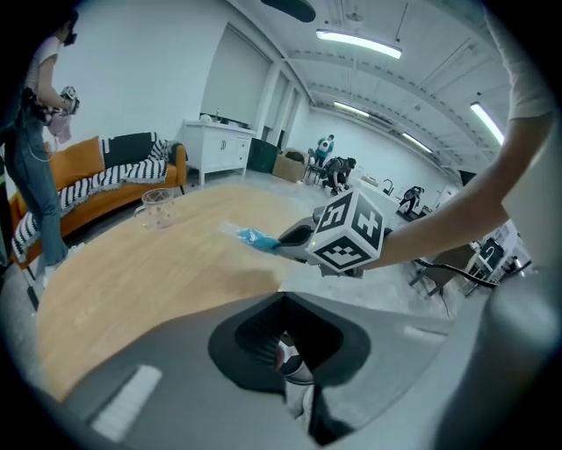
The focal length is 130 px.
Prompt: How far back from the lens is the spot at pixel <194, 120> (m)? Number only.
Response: 1.16

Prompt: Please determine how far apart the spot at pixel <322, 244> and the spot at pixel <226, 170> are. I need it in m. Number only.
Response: 2.61

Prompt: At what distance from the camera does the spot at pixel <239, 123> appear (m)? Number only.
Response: 2.23

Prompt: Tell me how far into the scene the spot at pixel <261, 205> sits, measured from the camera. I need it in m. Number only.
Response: 0.57

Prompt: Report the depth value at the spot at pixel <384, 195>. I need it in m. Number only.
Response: 1.76

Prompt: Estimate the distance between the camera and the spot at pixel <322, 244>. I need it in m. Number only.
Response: 0.15

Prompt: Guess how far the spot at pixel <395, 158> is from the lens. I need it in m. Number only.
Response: 3.70

